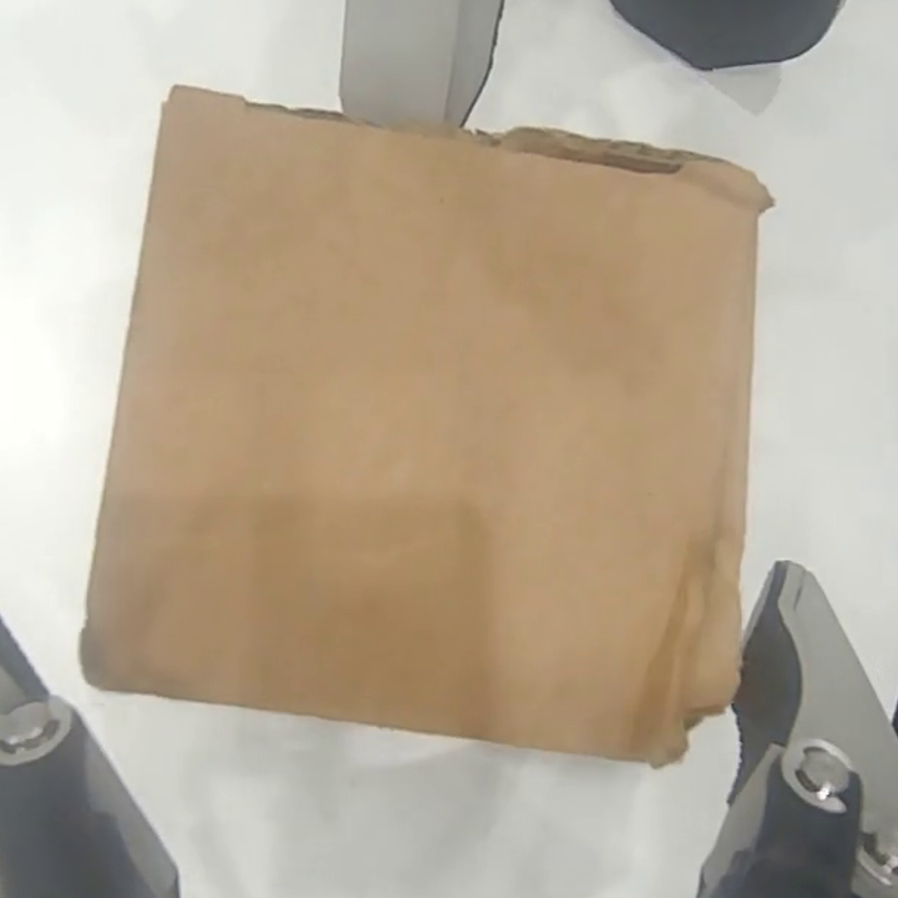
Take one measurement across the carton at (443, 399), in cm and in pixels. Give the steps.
Real span ≈ 8.7 cm
Endpoints: (397, 727), (481, 134)
Apparent span = sqrt((481 - 397)^2 + (727 - 134)^2) = 599 px
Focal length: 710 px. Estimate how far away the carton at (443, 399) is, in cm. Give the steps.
Distance from the camera = focal length * real span / apparent span = 710 * 8.7 / 599 = 10.3 cm
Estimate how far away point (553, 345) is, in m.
0.10
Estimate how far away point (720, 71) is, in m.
0.18
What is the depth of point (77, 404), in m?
0.17
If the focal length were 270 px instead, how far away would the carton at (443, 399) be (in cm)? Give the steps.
Distance from the camera = focal length * real span / apparent span = 270 * 8.7 / 599 = 3.9 cm
